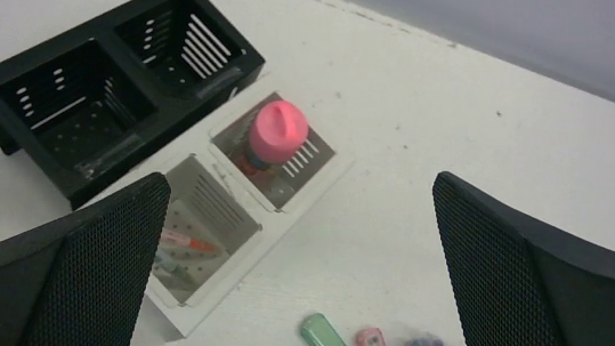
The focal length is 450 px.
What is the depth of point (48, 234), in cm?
9.5
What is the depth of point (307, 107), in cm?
38.3
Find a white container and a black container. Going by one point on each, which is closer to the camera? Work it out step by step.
White container: at (217, 207), depth ~ 35.5 cm
Black container: at (100, 95), depth ~ 40.1 cm
Depths: 35.5 < 40.1
Closer to the camera: white container
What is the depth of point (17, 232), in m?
0.372
